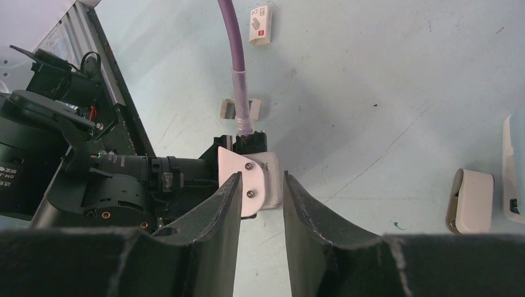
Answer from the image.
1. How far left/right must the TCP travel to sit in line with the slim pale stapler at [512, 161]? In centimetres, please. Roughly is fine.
Just about 25 cm to the right.
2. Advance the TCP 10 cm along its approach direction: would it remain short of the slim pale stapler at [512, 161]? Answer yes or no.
no
